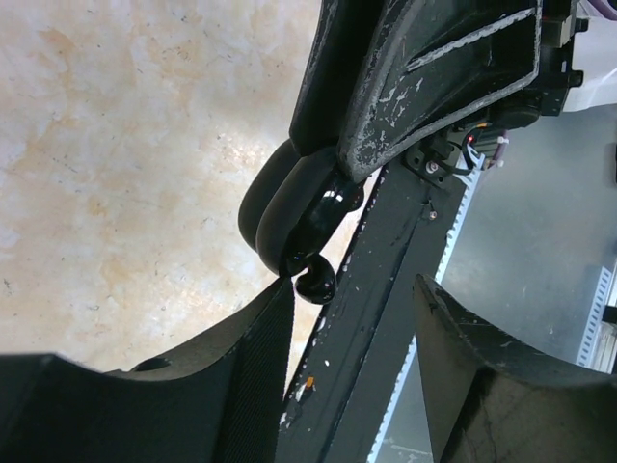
Query: Tell me the distance from the viewpoint to the spot at pixel [219, 68].
Result: Around 13.8 inches
Query: How far off is the case at [301, 207] from whoever took this picture?
Result: Around 5.1 inches
Query: What's the spatial distance between the case at [301, 207] and the spot at pixel [152, 238]?
Result: Around 9.2 inches
Query: What is the depth value of the spot at pixel [549, 435]?
Result: Around 1.9 inches
